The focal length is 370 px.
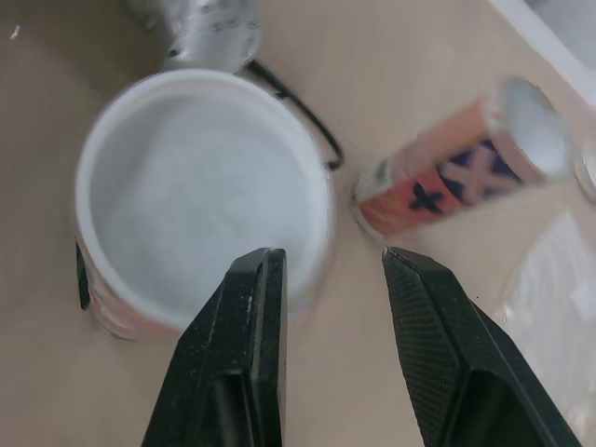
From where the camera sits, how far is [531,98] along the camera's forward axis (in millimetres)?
227

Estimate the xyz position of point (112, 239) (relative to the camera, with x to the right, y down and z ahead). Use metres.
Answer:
(-0.051, 0.004, 0.099)

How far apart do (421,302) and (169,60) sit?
206 mm

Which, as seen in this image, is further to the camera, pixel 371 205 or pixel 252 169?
pixel 371 205

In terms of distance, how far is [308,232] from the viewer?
112 mm

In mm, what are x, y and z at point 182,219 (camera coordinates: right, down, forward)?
(-35, -1, 110)

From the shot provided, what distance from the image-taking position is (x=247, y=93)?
0.10 meters

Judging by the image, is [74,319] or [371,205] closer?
[74,319]

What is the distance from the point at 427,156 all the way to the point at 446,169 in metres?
0.02

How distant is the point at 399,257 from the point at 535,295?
0.43m

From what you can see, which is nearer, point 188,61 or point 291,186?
point 291,186

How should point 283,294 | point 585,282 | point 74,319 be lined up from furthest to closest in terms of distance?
point 585,282 > point 74,319 > point 283,294

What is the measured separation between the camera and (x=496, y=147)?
209 millimetres

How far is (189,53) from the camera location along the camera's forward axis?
0.21 m

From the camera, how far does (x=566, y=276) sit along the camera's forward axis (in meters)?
0.48

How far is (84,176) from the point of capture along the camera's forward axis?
0.09m

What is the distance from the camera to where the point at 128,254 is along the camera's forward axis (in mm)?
101

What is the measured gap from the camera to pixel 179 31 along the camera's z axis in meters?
0.21

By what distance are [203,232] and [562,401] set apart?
1.607ft

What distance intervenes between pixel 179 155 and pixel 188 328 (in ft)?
0.24

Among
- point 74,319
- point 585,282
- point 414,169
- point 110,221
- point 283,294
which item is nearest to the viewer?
point 283,294

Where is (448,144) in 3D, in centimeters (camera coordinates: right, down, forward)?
(9.8, -5.2, 23.6)
